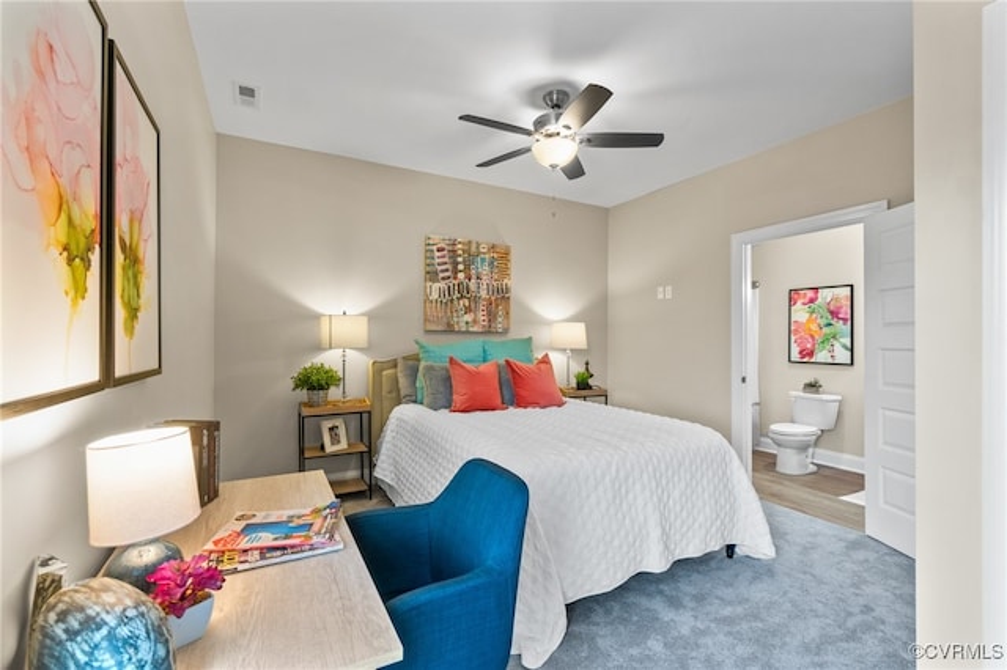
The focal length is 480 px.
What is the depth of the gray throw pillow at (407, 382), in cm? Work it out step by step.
Opposite edges: (408, 357), (405, 403)
Physical size: about 35.7 cm
Size in the image = sqrt((408 - 405)^2 + (403 - 357)^2) = 46 px
Depth = focal length * physical size / size in the image = 480 * 35.7 / 46 = 372.5 cm
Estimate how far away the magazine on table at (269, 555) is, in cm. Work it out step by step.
Opposite edges: (210, 563), (343, 543)
Physical size: about 31.8 cm
Size in the image = sqrt((343 - 210)^2 + (563 - 543)^2) = 134 px
Depth = focal length * physical size / size in the image = 480 * 31.8 / 134 = 113.9 cm
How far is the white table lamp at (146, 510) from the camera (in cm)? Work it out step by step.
Opposite edges: (147, 428), (147, 591)
Physical size: about 29.2 cm
Size in the image = 591 - 428 = 163 px
Depth = focal length * physical size / size in the image = 480 * 29.2 / 163 = 86.0 cm
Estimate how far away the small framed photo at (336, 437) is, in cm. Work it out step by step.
Opposite edges: (331, 418), (336, 452)
Physical size: about 25.6 cm
Size in the image = sqrt((336 - 331)^2 + (452 - 418)^2) = 34 px
Depth = focal length * physical size / size in the image = 480 * 25.6 / 34 = 361.4 cm
